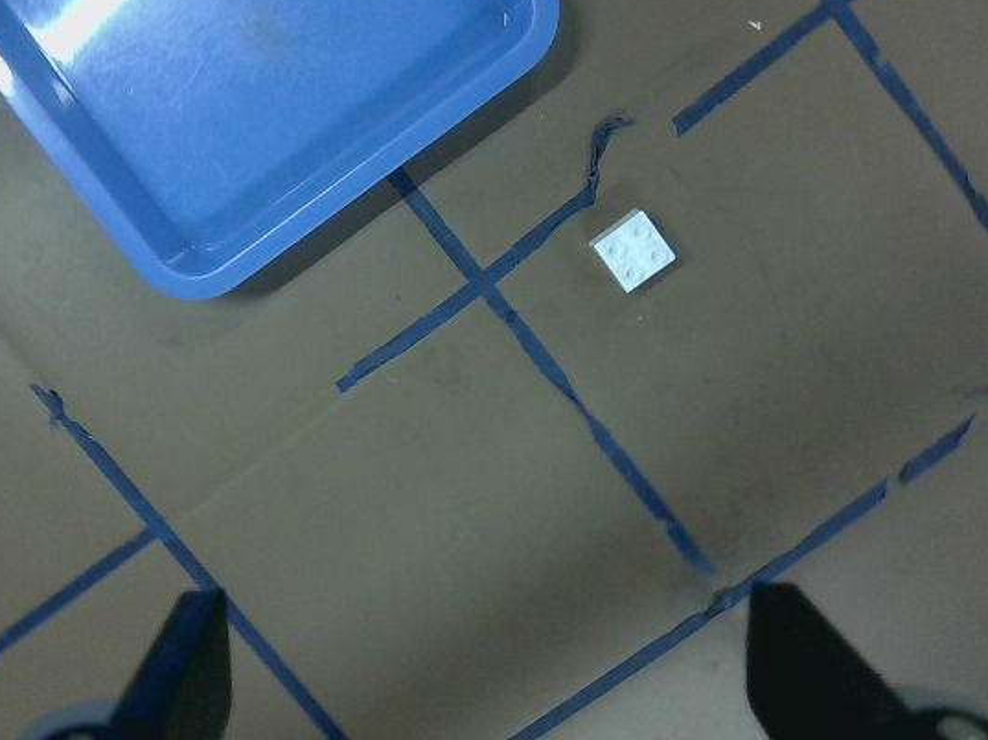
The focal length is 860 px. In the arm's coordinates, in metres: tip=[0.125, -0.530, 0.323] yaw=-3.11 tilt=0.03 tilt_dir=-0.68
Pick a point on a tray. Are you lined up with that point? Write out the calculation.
Tray: at (225, 39)
Where the gripper would land: (457, 347)
Error right in the picture ~ -0.123 m
Error up in the picture ~ 0.174 m
Picture right, in the arm's axes = (cos(yaw), sin(yaw)) = (cos(-3.11), sin(-3.11)) = (-1.000, -0.032)
Picture up, in the arm's axes = (-sin(yaw), cos(yaw)) = (0.032, -1.000)
Move = error right * picture right + error up * picture up = -0.123 * (-1.000, -0.032) + 0.174 * (0.032, -1.000) = (0.129, -0.170) m
Target = tip + move = (0.125, -0.530) + (0.129, -0.170) = (0.254, -0.700) m
Distance to move = sqrt(0.129**2 + (-0.170)**2) = 0.213 m
Lined up (within 0.02 m)? 0.213 >= 0.02, so no
